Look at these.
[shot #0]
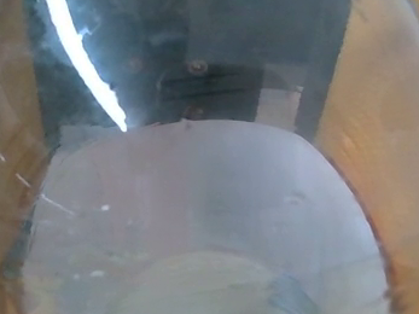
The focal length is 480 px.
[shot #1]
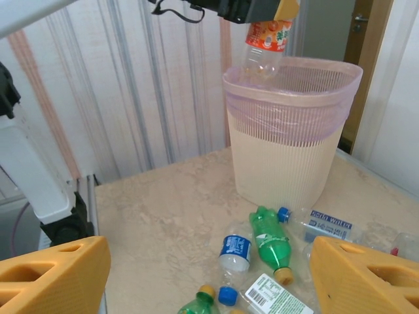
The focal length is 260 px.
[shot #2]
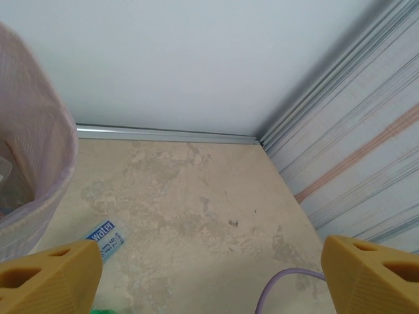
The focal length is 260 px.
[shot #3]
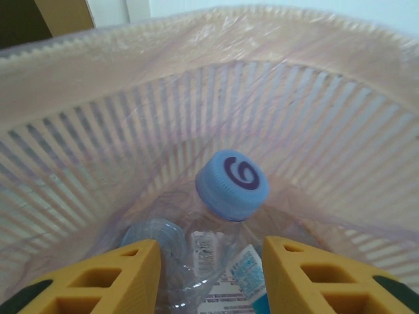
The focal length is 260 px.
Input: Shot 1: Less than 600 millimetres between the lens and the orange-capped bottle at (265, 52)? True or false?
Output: True.
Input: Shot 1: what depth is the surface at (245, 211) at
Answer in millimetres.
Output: Looks like 623 millimetres.
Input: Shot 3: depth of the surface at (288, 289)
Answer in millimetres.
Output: 64 millimetres, roughly.
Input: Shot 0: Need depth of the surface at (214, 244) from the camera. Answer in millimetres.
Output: Roughly 48 millimetres from the viewpoint.
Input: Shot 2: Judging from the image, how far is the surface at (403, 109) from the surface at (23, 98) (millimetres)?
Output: 848 millimetres or so.
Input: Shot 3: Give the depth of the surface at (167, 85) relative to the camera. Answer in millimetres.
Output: Roughly 101 millimetres.
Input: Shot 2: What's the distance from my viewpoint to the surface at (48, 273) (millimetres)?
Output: I'd estimate 67 millimetres.
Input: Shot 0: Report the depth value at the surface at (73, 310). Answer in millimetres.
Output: Roughly 51 millimetres from the viewpoint.
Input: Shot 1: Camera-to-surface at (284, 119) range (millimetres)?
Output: 455 millimetres or so.
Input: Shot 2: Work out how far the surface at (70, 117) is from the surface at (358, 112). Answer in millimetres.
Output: Best guess: 818 millimetres.
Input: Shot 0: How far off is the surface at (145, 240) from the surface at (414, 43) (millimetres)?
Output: My estimate is 40 millimetres.
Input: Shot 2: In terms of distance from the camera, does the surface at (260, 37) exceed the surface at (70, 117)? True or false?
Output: True.
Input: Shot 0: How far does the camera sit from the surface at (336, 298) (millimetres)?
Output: 53 millimetres, roughly.
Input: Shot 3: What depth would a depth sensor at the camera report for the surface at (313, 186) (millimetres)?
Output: Around 150 millimetres.
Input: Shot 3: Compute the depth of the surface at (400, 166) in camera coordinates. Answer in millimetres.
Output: About 107 millimetres from the camera.
